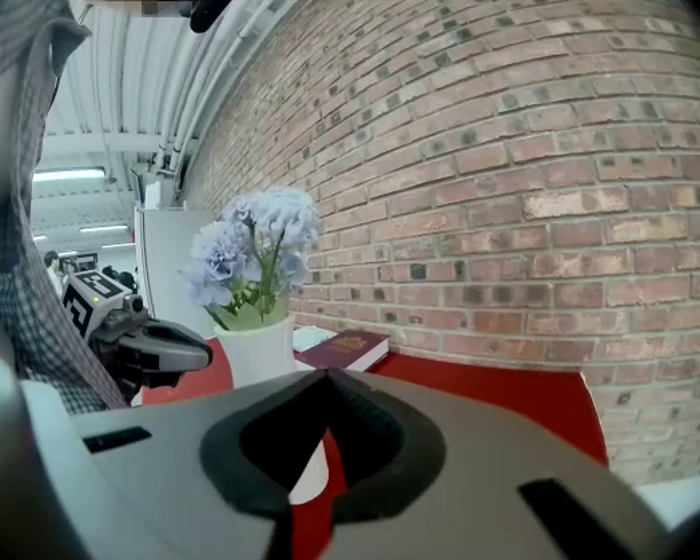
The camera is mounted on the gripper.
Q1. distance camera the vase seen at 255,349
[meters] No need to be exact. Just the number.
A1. 0.16

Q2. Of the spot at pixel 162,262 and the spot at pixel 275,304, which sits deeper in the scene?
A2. spot at pixel 162,262

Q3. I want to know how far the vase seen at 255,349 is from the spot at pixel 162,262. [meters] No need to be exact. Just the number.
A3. 1.35

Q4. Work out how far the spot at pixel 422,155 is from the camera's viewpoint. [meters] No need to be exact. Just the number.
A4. 0.43

